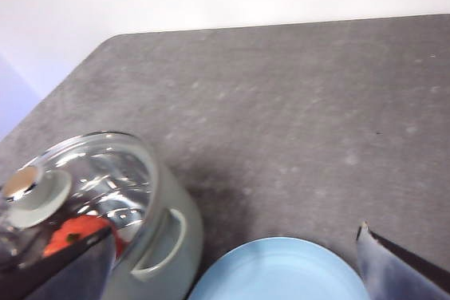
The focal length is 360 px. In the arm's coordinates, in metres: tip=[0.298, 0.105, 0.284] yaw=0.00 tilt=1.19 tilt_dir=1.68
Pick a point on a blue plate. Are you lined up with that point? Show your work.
Blue plate: pixel (278, 294)
Where the gripper would land if it went straight down: below the image
Offset right in the image: about -0.024 m
Offset up in the image: about 0.108 m
Image right, in the arm's axes = (cos(yaw), sin(yaw)) = (cos(0.00), sin(0.00)) = (1.000, 0.000)
Image up, in the arm's axes = (-sin(yaw), cos(yaw)) = (0.000, 1.000)
Move = offset right * image right + offset up * image up = -0.024 * (1.000, 0.000) + 0.108 * (0.000, 1.000) = (-0.024, 0.108) m
Target = tip + move = (0.298, 0.105) + (-0.024, 0.108) = (0.274, 0.213) m
Length of the move = sqrt((-0.024)^2 + 0.108^2) = 0.111 m
Lined up (within 0.02 m)? 0.111 >= 0.02, so no
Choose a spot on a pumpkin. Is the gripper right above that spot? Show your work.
Pumpkin: pixel (73, 231)
Where the gripper would land if it went straight down: below the image
Offset right in the image: about -0.231 m
Offset up in the image: about 0.161 m
Image right, in the arm's axes = (cos(yaw), sin(yaw)) = (cos(0.00), sin(0.00)) = (1.000, 0.000)
Image up, in the arm's axes = (-sin(yaw), cos(yaw)) = (0.000, 1.000)
Move = offset right * image right + offset up * image up = -0.231 * (1.000, 0.000) + 0.161 * (0.000, 1.000) = (-0.231, 0.161) m
Target = tip + move = (0.298, 0.105) + (-0.231, 0.161) = (0.067, 0.266) m
Length of the move = sqrt((-0.231)^2 + 0.161^2) = 0.282 m
Lined up (within 0.02 m)? 0.282 >= 0.02, so no
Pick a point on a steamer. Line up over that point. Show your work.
Steamer: pixel (153, 267)
Where the gripper would land if it went straight down: below the image
Offset right in the image: about -0.118 m
Offset up in the image: about 0.092 m
Image right, in the arm's axes = (cos(yaw), sin(yaw)) = (cos(0.00), sin(0.00)) = (1.000, 0.000)
Image up, in the arm's axes = (-sin(yaw), cos(yaw)) = (0.000, 1.000)
Move = offset right * image right + offset up * image up = -0.118 * (1.000, 0.000) + 0.092 * (0.000, 1.000) = (-0.118, 0.092) m
Target = tip + move = (0.298, 0.105) + (-0.118, 0.092) = (0.180, 0.197) m
Length of the move = sqrt((-0.118)^2 + 0.092^2) = 0.150 m
Lined up before the move (within 0.02 m)? 0.150 >= 0.02, so no
